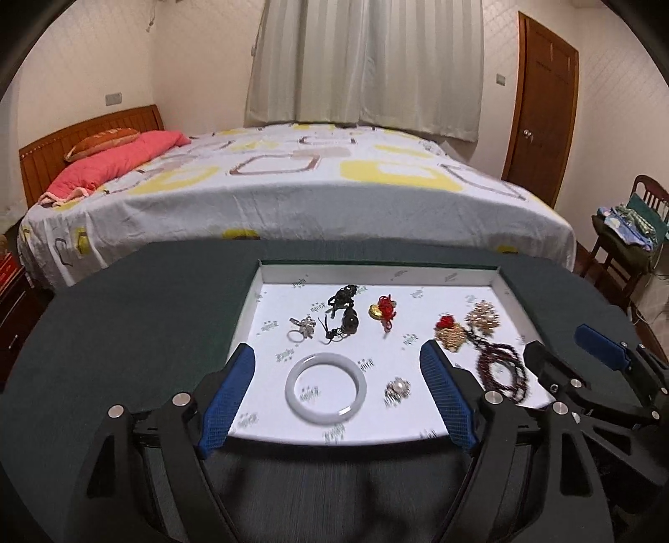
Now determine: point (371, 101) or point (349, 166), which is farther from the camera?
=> That's point (371, 101).
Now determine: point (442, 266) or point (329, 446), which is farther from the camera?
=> That's point (442, 266).
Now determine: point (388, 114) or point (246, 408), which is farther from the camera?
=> That's point (388, 114).
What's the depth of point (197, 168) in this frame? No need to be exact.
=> Roughly 62 cm.
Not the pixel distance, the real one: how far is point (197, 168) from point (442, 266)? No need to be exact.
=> Roughly 70 cm in a straight line.
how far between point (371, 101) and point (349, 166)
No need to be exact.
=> approx 130 cm
